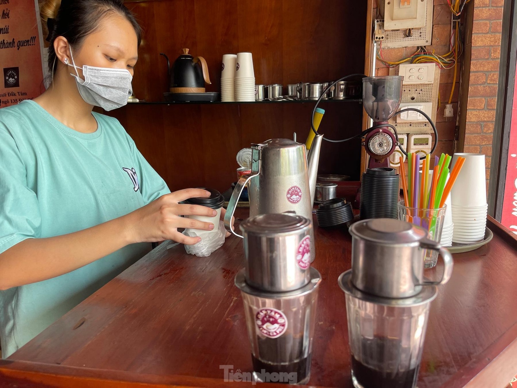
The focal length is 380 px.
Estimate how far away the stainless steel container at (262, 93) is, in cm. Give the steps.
Edge pixels: (261, 84), (261, 101)
True span ≈ 10.7 cm
Span in pixels = 101 − 84 = 17 px
Distance = focal length × true span / span in pixels = 380 × 10.7 / 17 = 239.2 cm
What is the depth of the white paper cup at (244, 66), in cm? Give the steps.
Edge pixels: (244, 52), (244, 77)
True span ≈ 15.8 cm
Span in pixels = 77 − 52 = 25 px
Distance = focal length × true span / span in pixels = 380 × 15.8 / 25 = 240.2 cm
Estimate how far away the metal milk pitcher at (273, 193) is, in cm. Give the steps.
Edge pixels: (241, 150), (312, 261)
True span ≈ 29.1 cm
Span in pixels = √((312 − 241)² + (261 − 150)²) = 132 px
Distance = focal length × true span / span in pixels = 380 × 29.1 / 132 = 83.8 cm
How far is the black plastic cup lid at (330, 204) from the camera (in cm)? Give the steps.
Edge pixels: (317, 208), (346, 200)
True span ≈ 9.1 cm
Span in pixels = √((346 − 317)² + (208 − 200)²) = 30 px
Distance = focal length × true span / span in pixels = 380 × 9.1 / 30 = 115.3 cm
